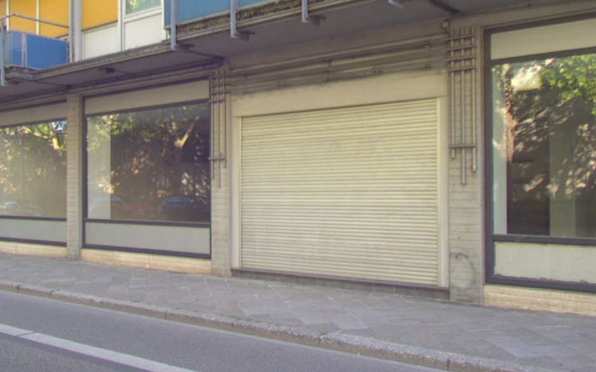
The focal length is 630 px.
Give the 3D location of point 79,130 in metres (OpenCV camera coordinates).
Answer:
(-4.50, -1.12, 12.58)

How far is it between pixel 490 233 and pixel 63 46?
354 inches

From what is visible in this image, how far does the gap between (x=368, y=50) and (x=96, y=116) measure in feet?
19.6

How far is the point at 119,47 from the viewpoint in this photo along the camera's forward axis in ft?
39.7

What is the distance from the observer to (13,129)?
1465cm

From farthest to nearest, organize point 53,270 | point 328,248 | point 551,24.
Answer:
point 53,270 > point 328,248 > point 551,24

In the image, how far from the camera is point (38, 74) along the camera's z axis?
11744mm

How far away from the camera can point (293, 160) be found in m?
9.84

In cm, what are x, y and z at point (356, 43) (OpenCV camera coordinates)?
(79, -195, 912)

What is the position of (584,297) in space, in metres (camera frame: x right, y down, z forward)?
(3.16, 1.21, 7.71)

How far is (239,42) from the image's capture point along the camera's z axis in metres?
9.37

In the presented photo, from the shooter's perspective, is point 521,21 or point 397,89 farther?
point 397,89

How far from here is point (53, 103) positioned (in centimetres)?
1308

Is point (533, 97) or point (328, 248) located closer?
point (328, 248)

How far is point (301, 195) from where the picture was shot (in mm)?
9744

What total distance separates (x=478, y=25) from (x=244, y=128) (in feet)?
12.5

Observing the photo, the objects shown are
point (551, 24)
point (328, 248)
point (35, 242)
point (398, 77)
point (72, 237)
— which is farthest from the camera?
point (35, 242)

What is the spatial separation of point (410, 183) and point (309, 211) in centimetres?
163

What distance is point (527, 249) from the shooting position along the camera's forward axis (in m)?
8.09

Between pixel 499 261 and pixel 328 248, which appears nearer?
pixel 499 261

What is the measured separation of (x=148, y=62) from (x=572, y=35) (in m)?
6.27

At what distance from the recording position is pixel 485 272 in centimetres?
818

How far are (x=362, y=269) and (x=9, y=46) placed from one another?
7.82 m
